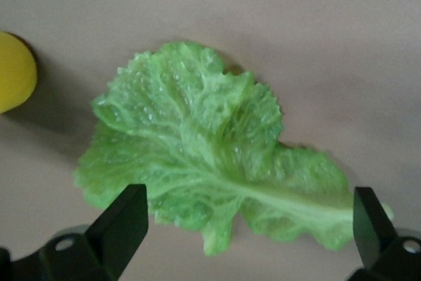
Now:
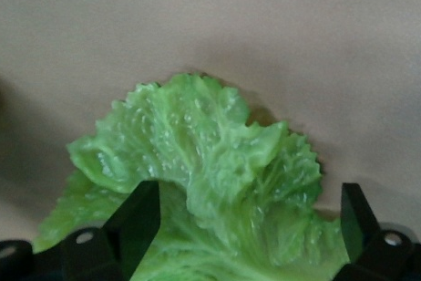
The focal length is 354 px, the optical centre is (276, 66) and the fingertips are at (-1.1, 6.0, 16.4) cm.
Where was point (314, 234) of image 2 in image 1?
[280, 158]
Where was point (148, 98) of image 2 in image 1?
[145, 63]
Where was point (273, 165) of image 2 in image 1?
[245, 108]
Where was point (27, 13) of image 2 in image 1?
[61, 3]
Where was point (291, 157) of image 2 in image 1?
[257, 102]
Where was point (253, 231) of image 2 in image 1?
[233, 157]
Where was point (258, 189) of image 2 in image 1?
[234, 127]
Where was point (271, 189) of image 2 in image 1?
[244, 128]
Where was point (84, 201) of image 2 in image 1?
[110, 143]
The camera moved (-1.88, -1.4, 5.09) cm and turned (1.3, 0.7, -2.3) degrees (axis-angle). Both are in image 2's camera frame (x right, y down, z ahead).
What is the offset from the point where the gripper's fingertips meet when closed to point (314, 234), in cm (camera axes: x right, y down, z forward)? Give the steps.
Match in image 1: (280, 158)
Lens distortion: small
Without the rotation = (280, 158) rotated by (-1.3, -0.7, 2.3) degrees = (272, 167)
Parallax in y = 167 - 234 = -67 px
Pixels from centre = 167 - 66 = 101 px
Depth = (focal length * move down - pixels from centre * move ahead) / parallax = (354 * (-1.4) - 101 * 5.09) / (-67) = (-495.6 - 514.09) / (-67) = -1009.69 / (-67) = 15.1 cm
Right of the camera = (x - centre x) * depth / focal length = (314 - 276) * 15.1 / 354 = 1.6 cm
Down from the camera = (y - centre y) * depth / focal length = (234 - 66) * 15.1 / 354 = 7.2 cm
Offset = (right, down, depth) - fingertips = (1.6, 7.2, 15.1) - (-1.1, 6.0, 16.4) = (2.7, 1.2, -1.3) cm
Is that point where the fingertips would close? maybe
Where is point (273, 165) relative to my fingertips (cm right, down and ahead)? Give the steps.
Match in image 1: (245, 108)
Lens distortion: small
Without the rotation = (245, 108) rotated by (-1.3, -0.7, 2.3) degrees = (239, 115)
Parallax in y = 115 - 165 = -50 px
Pixels from centre = 115 - 66 = 49 px
Depth = (focal length * move down - pixels from centre * move ahead) / parallax = (354 * (-1.4) - 49 * 5.09) / (-50) = (-495.6 - 249.41) / (-50) = -745.01 / (-50) = 14.9 cm
Right of the camera = (x - centre x) * depth / focal length = (273 - 276) * 14.9 / 354 = -0.1 cm
Down from the camera = (y - centre y) * depth / focal length = (165 - 66) * 14.9 / 354 = 4.2 cm
Offset = (right, down, depth) - fingertips = (-0.1, 4.2, 14.9) - (-1.1, 6.0, 16.4) = (1.0, -1.8, -1.5) cm
Is that point where the fingertips would close? no
